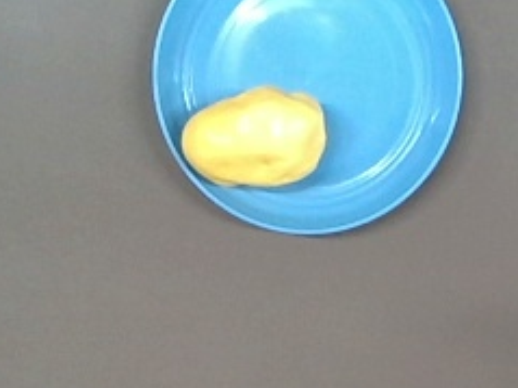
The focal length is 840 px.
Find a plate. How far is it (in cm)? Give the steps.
Location: (311, 5)
Edge pixels: (154, 75), (462, 75)
Apparent size = 462 - 154 = 308 px
Actual size ≈ 20.0 cm
Distance = focal length · actual size / apparent size = 840 · 20.0 / 308 = 54.5 cm
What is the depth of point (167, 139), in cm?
54.6
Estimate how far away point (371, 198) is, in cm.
56.4
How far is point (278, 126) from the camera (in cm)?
51.3
